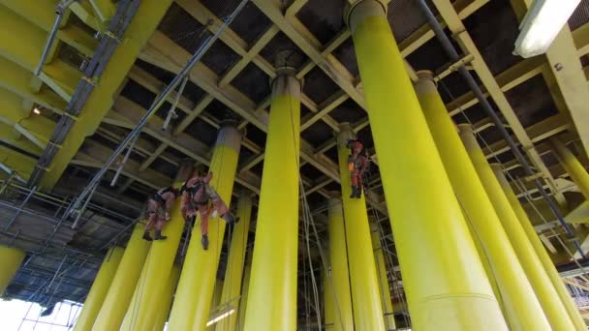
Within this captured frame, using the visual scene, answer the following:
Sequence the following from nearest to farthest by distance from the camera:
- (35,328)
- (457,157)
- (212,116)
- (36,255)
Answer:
1. (457,157)
2. (212,116)
3. (36,255)
4. (35,328)

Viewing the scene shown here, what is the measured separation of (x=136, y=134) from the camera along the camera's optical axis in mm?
5871

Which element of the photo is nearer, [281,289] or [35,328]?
[281,289]

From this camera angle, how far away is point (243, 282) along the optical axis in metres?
11.8

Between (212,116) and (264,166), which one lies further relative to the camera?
(212,116)

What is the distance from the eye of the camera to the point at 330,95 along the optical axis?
675 centimetres

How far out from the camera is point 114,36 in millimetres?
4793

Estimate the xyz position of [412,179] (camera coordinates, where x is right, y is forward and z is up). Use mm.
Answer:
(1031, 2623, -123)

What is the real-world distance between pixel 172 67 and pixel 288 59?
2209 millimetres

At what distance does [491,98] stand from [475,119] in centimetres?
62

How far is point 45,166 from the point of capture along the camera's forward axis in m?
7.31

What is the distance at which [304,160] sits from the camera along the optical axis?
8000 millimetres

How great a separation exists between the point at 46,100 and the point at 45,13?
2100 millimetres

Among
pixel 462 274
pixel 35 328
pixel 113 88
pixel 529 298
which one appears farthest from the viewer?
pixel 35 328

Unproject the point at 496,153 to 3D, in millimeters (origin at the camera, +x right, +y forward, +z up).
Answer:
(5412, 8023, 324)

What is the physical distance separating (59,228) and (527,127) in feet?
41.0

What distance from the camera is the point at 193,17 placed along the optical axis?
18.2 feet

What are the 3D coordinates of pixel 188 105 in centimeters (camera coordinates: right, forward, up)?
(-244, 688, 139)

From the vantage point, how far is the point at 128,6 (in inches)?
180

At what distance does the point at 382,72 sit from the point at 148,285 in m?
6.14

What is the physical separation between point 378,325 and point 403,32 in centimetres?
578

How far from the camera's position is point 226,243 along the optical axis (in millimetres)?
11344
